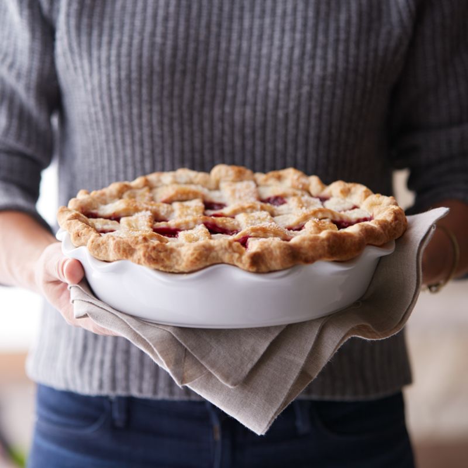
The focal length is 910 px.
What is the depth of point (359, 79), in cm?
87.1
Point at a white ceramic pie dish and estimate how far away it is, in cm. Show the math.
Position in the image: (227, 290)
Edge pixels: (92, 288), (363, 290)
Size in the image = sqrt((363 - 92)^2 + (290 - 288)^2) = 271 px
Physical size ≈ 19.3 cm
Depth = focal length * physical size / size in the image = 910 * 19.3 / 271 = 64.8 cm
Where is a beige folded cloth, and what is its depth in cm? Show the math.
Position in the image: (277, 348)
Edge pixels: (157, 363), (417, 293)
Size in the image = sqrt((417 - 157)^2 + (363 - 293)^2) = 269 px
Physical size ≈ 19.6 cm
Depth = focal length * physical size / size in the image = 910 * 19.6 / 269 = 66.3 cm
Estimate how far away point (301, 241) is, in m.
0.638
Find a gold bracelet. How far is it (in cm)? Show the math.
Position in the image: (454, 265)
Edge pixels: (437, 292), (454, 234)
Size in the image = sqrt((454 - 437)^2 + (292 - 234)^2) = 60 px
Physical size ≈ 5.6 cm
Depth = focal length * physical size / size in the image = 910 * 5.6 / 60 = 84.9 cm
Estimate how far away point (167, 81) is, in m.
0.862
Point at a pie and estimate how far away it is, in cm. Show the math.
Position in the image: (230, 220)
Edge pixels: (59, 220), (403, 218)
Size in the image = sqrt((403 - 59)^2 + (220 - 218)^2) = 344 px
Physical size ≈ 26.9 cm
Depth = focal length * physical size / size in the image = 910 * 26.9 / 344 = 71.2 cm
